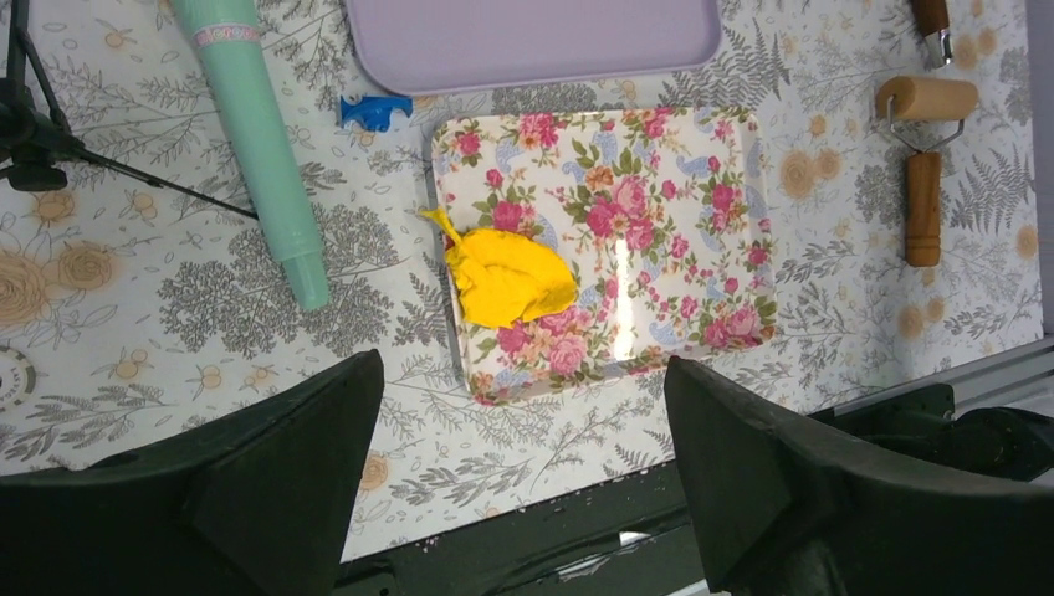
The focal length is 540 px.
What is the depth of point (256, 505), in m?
0.083
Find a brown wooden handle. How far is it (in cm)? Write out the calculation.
Location: (924, 162)
Opposite edges: (922, 153), (922, 266)
Apparent size = 266 - 153 = 113 px
Actual size: about 11.5 cm
Depth = focal length * actual size / apparent size = 540 * 11.5 / 113 = 55.0 cm
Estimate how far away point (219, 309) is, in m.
0.349
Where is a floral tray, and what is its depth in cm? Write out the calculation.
Location: (630, 186)
Opposite edges: (591, 113), (627, 373)
Apparent size = sqrt((627 - 591)^2 + (373 - 113)^2) = 262 px
Actual size: about 21.4 cm
Depth = focal length * actual size / apparent size = 540 * 21.4 / 262 = 44.1 cm
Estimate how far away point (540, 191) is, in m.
0.417
